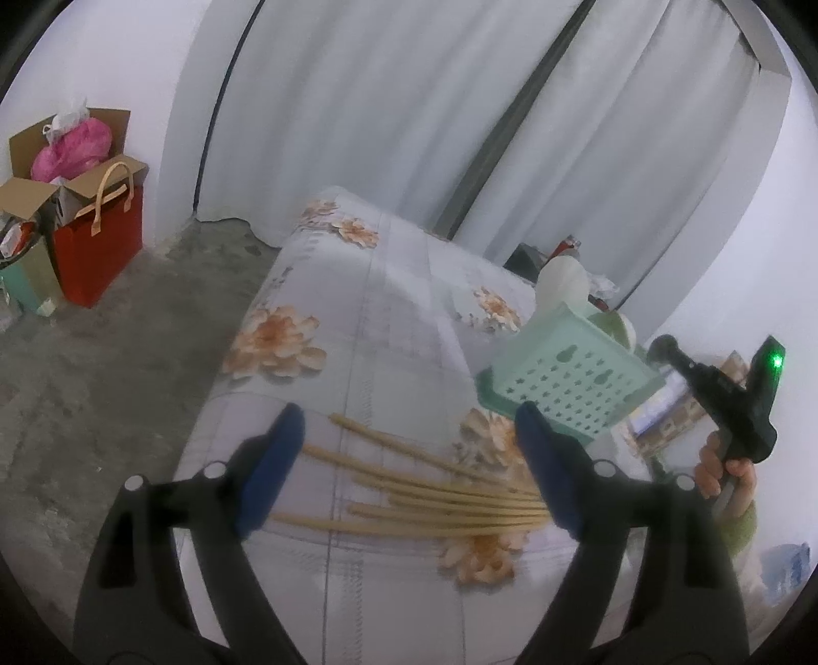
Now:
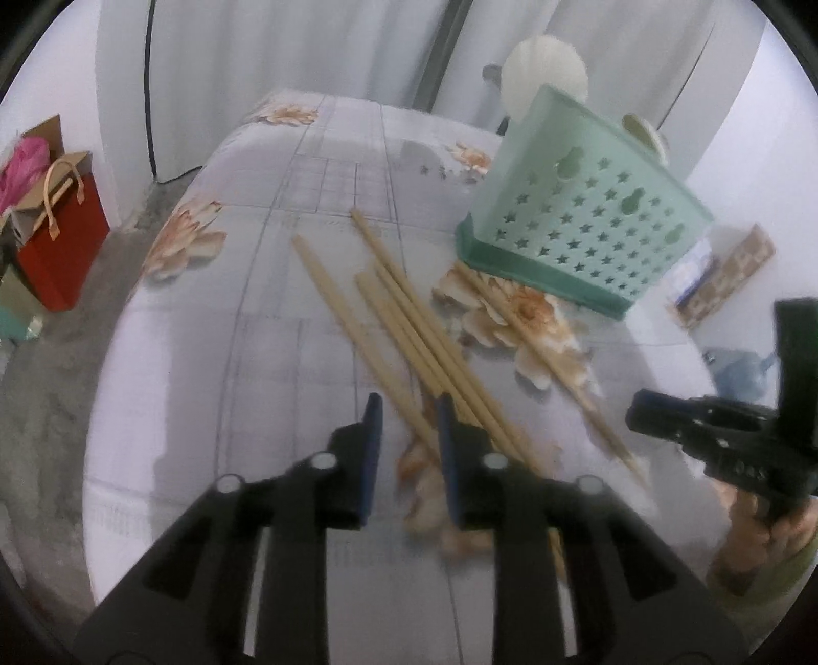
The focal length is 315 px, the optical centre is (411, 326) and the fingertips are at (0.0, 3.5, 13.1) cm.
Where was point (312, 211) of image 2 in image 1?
[384, 347]
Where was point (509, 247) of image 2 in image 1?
[514, 399]
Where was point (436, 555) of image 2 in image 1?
[454, 582]
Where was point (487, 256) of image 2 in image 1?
[498, 402]
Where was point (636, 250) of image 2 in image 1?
[600, 406]
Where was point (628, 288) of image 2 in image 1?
[591, 429]
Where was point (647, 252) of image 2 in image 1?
[608, 407]
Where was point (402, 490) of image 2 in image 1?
[438, 542]
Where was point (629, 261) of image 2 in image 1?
[594, 412]
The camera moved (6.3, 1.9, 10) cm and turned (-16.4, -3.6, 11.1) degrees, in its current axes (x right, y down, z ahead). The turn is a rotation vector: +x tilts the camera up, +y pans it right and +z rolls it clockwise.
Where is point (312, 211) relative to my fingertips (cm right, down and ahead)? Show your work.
Match in image 1: (384, 347)
Lens distortion: too large to triangulate
Depth ~ 21.7 cm
Right of the camera ~ -7.4 cm
Down from the camera ~ -8.6 cm
Offset = (right, down, depth) - fingertips = (-7.4, -8.6, 21.7) - (0.0, 3.5, 13.1) = (-7.4, -12.1, 8.6) cm
Between the fingers? no
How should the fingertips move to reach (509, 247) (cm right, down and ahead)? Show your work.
Match in image 1: (514, 399)
Lens distortion: too large to triangulate
Depth ~ 21.4 cm
Right of the camera ~ 7.1 cm
Down from the camera ~ -5.7 cm
Offset = (right, down, depth) - fingertips = (7.1, -5.7, 21.4) - (0.0, 3.5, 13.1) = (7.1, -9.2, 8.3) cm
Between the fingers? no
